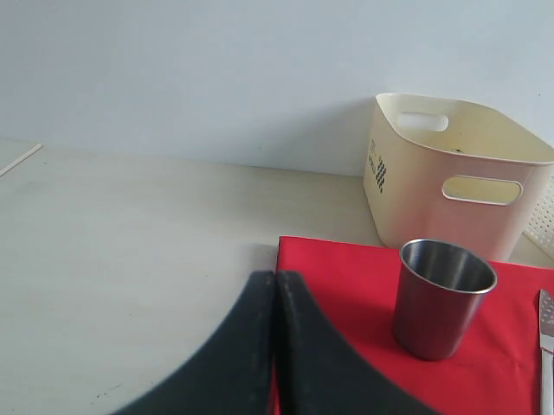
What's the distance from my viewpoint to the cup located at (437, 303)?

About 13.0 in.

